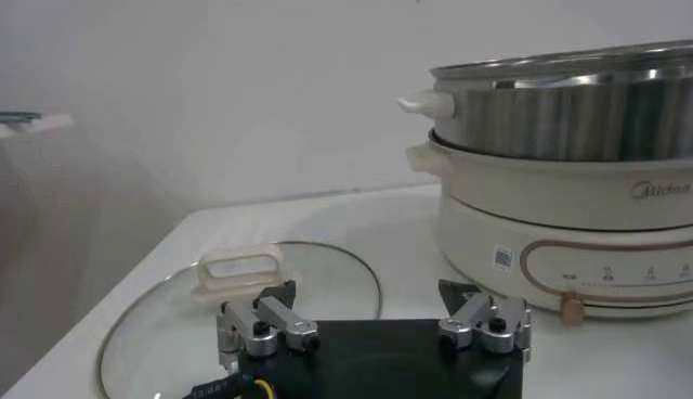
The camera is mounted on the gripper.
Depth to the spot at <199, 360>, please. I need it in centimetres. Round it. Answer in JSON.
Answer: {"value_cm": 32}
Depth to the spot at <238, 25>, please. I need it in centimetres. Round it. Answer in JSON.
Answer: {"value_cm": 60}
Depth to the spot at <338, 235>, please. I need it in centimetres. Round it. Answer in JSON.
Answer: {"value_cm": 53}
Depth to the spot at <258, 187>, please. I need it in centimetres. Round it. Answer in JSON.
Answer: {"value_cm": 70}
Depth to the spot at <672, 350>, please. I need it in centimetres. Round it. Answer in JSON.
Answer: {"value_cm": 28}
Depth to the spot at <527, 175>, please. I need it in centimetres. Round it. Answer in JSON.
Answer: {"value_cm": 29}
